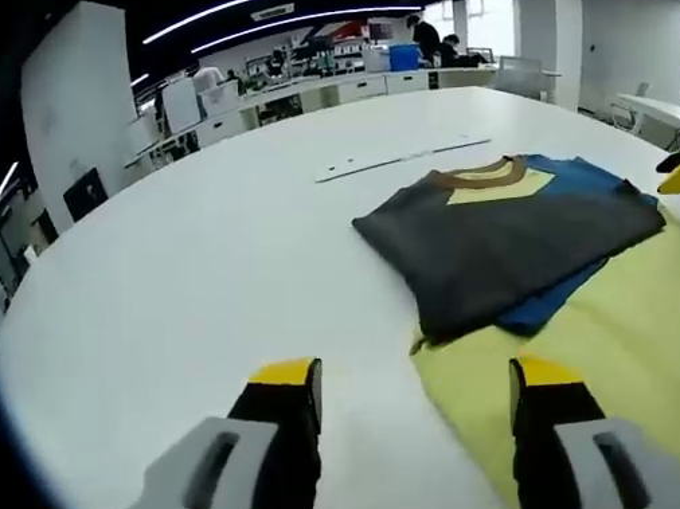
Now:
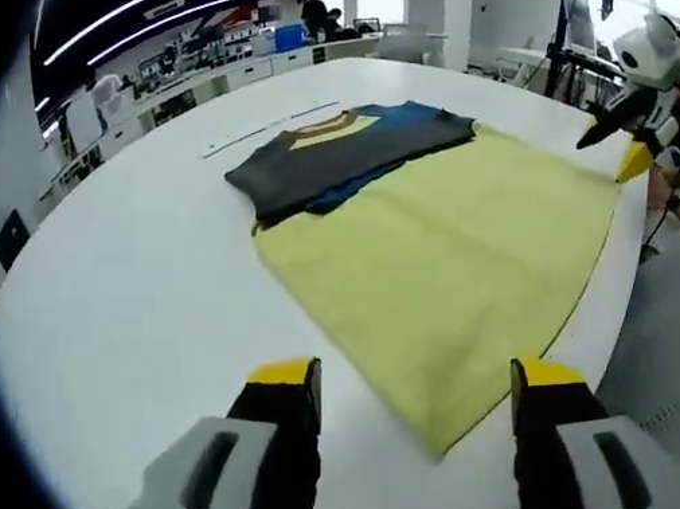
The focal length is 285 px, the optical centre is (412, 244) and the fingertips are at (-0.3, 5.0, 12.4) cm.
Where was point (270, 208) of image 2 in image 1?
[447, 319]
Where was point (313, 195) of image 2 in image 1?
[509, 302]
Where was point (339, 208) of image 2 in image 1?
[546, 330]
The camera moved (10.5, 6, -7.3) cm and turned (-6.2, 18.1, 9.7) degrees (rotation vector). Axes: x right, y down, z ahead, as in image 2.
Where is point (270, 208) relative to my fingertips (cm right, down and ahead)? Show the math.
Match in image 1: (447, 319)
Lens distortion: too large to triangulate
Depth ~ 24.8 cm
Right of the camera ~ -13.6 cm
Down from the camera ~ -3.4 cm
Offset = (right, down, depth) - fingertips = (-13.6, -3.4, 24.8) - (-0.3, 5.0, 12.4) = (-13.3, -8.4, 12.4) cm
Would the fingertips close on that exact spot? no
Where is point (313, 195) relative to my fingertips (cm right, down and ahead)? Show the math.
Match in image 1: (509, 302)
Lens distortion: too large to triangulate
Depth ~ 26.4 cm
Right of the camera ~ -9.6 cm
Down from the camera ~ -4.8 cm
Offset = (right, down, depth) - fingertips = (-9.6, -4.8, 26.4) - (-0.3, 5.0, 12.4) = (-9.3, -9.8, 14.0) cm
Would the fingertips close on that exact spot? no
